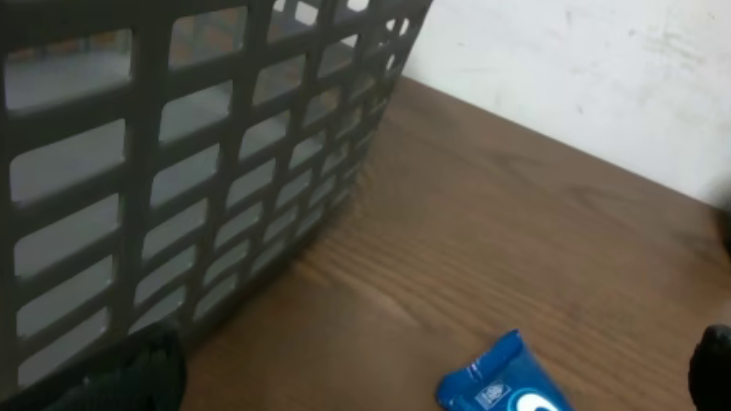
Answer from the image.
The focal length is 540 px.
Q: From where the fingers are now, what move reaches the blue Oreo pack? Give all three directions.
A: Right by 35 millimetres; down by 154 millimetres; forward by 122 millimetres
